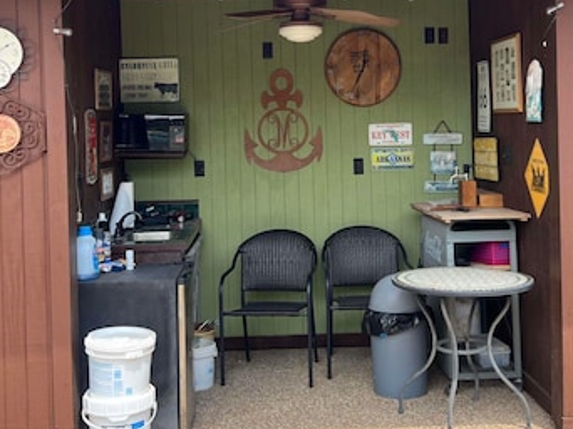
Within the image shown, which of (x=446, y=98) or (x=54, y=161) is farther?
(x=446, y=98)

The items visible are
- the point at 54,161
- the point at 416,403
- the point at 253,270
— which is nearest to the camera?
the point at 54,161

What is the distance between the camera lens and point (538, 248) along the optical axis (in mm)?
3587

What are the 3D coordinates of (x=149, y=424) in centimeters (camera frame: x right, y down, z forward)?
(-64, 98, 336)

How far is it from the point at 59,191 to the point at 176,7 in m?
1.96

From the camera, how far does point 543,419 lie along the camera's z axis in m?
3.54

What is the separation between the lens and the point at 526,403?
3.55m

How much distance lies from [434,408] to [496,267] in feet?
2.80

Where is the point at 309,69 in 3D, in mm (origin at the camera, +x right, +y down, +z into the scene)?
(158, -1013, 4692)

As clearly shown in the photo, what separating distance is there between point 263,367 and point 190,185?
4.32 feet

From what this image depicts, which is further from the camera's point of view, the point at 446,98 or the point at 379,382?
the point at 446,98

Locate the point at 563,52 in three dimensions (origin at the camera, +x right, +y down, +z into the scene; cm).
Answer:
(132, -77, 317)

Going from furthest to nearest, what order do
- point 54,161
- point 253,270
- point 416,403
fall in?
point 253,270 > point 416,403 > point 54,161

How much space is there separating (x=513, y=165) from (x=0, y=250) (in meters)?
2.79

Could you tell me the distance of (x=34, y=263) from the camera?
3.23 meters

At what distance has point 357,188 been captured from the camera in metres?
4.78

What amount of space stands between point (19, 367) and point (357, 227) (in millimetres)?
2307

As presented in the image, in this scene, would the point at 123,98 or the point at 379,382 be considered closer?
the point at 379,382

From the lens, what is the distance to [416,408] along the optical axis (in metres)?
3.75

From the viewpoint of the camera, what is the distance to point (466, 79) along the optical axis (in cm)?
469

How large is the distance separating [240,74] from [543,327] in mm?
2524

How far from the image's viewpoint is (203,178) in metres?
4.77

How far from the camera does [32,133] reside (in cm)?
318
